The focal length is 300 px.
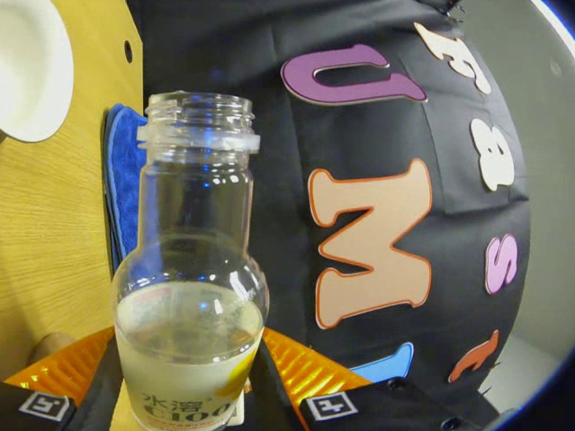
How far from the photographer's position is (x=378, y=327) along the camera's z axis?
61.0 centimetres

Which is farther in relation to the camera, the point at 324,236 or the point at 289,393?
the point at 324,236

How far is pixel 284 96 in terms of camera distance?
604mm

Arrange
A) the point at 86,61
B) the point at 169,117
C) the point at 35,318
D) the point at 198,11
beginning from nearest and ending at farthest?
the point at 169,117
the point at 35,318
the point at 86,61
the point at 198,11

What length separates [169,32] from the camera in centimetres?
52.1

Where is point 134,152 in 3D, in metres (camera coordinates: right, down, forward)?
(-0.212, -0.103, 0.354)

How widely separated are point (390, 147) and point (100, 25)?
663mm

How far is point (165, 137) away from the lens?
75mm

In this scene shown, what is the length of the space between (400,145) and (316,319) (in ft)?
1.623

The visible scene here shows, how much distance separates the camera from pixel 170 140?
0.075 meters

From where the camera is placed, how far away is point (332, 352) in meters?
0.581

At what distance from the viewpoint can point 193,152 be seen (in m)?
0.077

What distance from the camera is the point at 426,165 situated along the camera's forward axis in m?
0.682

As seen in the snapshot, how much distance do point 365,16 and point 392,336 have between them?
1001mm

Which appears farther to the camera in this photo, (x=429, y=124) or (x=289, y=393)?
(x=429, y=124)

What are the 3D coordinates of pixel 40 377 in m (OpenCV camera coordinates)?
(-0.077, 0.068, 0.056)

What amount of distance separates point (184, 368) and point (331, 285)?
54.0cm

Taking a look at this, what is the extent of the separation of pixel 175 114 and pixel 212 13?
0.739 m

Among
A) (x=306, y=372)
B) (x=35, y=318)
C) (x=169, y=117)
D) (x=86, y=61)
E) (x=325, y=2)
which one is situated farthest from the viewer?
(x=325, y=2)

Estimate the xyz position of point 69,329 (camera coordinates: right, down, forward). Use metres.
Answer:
(-0.175, 0.119, 0.175)

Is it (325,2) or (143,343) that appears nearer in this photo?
(143,343)

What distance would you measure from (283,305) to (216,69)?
0.604 m

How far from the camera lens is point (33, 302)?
132mm
